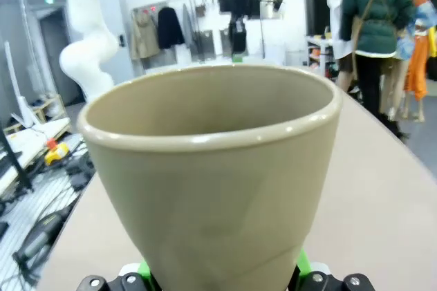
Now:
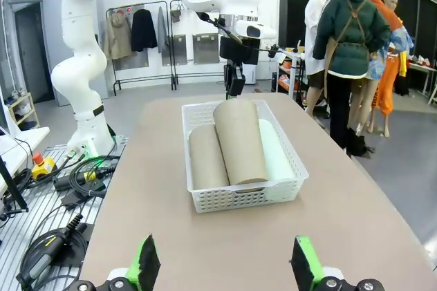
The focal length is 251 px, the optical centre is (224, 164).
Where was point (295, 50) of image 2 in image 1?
[323, 37]
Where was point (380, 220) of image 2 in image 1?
[416, 185]
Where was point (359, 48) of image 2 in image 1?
[385, 25]
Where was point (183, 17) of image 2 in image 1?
[208, 12]
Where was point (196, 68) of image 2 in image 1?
[225, 61]
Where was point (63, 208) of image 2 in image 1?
[71, 190]
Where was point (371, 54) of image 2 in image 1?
[398, 32]
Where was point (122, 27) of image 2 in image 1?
[148, 26]
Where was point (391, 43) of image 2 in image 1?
[417, 20]
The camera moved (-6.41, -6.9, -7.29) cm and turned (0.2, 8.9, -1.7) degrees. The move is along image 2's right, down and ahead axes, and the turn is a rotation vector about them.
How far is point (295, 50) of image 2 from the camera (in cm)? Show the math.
In image 1: (323, 37)
Lens distortion: too large to triangulate
Depth by eye: about 289.4 cm
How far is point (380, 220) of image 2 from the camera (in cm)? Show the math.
In image 1: (416, 185)
Lens distortion: too large to triangulate
Depth by eye: about 41.4 cm
